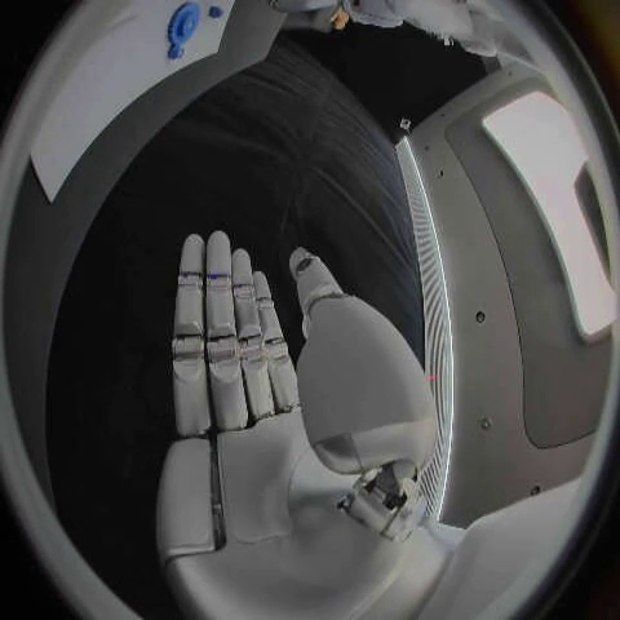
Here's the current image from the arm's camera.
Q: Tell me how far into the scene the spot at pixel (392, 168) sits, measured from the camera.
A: around 63.6 inches
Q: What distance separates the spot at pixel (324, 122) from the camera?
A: around 41.5 inches
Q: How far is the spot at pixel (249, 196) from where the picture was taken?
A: around 24.8 inches
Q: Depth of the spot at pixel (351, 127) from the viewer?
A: around 51.1 inches
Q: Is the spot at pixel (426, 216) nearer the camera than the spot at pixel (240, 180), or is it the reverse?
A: the spot at pixel (240, 180)
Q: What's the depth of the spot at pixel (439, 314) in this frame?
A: around 46.9 inches
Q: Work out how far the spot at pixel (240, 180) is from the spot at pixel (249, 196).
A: around 3.0 inches
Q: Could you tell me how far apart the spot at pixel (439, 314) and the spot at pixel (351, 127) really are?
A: around 62.9 inches
